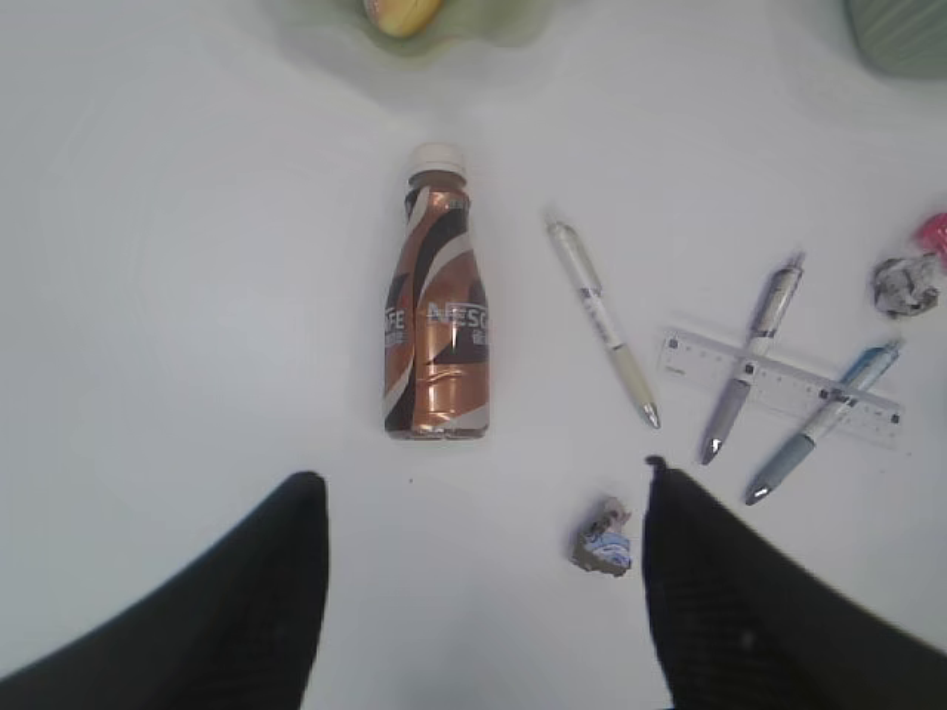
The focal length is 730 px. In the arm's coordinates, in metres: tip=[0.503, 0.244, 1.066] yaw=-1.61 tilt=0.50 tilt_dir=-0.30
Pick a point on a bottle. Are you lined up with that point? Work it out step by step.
Bottle: pixel (435, 309)
Spot straight below the gripper: (404, 446)
Gap right in the image ≈ 0.012 m
Gap up in the image ≈ 0.073 m
Image right, in the arm's axes = (cos(yaw), sin(yaw)) = (cos(-1.61), sin(-1.61)) = (-0.039, -0.999)
Image up, in the arm's axes = (-sin(yaw), cos(yaw)) = (0.999, -0.039)
Move = gap right × image right + gap up × image up = 0.012 × (-0.039, -0.999) + 0.073 × (0.999, -0.039) = (0.072, -0.015) m
Goal = tip + move = (0.503, 0.244) + (0.072, -0.015) = (0.575, 0.229) m
Length of the move = √(0.072² + (-0.015)²) = 0.074 m
Lined up (within 0.02 m)? 0.074 ≥ 0.02, so no
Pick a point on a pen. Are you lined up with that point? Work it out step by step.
Pen: pixel (567, 243)
Spot straight below the gripper: (404, 446)
Gap right in the image ≈ 0.095 m
Gap up in the image ≈ 0.123 m
Image right, in the arm's axes = (cos(yaw), sin(yaw)) = (cos(-1.61), sin(-1.61)) = (-0.039, -0.999)
Image up, in the arm's axes = (-sin(yaw), cos(yaw)) = (0.999, -0.039)
Move = gap right × image right + gap up × image up = 0.095 × (-0.039, -0.999) + 0.123 × (0.999, -0.039) = (0.119, -0.100) m
Goal = tip + move = (0.503, 0.244) + (0.119, -0.100) = (0.622, 0.144) m
Length of the move = √(0.119² + (-0.100)²) = 0.155 m
Lined up (within 0.02 m)? 0.155 ≥ 0.02, so no
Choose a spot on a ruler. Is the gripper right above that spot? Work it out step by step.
Ruler: pixel (702, 361)
Spot straight below the gripper: (404, 446)
Gap right in the image ≈ 0.182 m
Gap up in the image ≈ 0.053 m
Image right, in the arm's axes = (cos(yaw), sin(yaw)) = (cos(-1.61), sin(-1.61)) = (-0.039, -0.999)
Image up, in the arm's axes = (-sin(yaw), cos(yaw)) = (0.999, -0.039)
Move = gap right × image right + gap up × image up = 0.182 × (-0.039, -0.999) + 0.053 × (0.999, -0.039) = (0.046, -0.184) m
Goal = tip + move = (0.503, 0.244) + (0.046, -0.184) = (0.549, 0.060) m
Length of the move = √(0.046² + (-0.184)²) = 0.190 m
Lined up (within 0.02 m)? 0.190 ≥ 0.02, so no
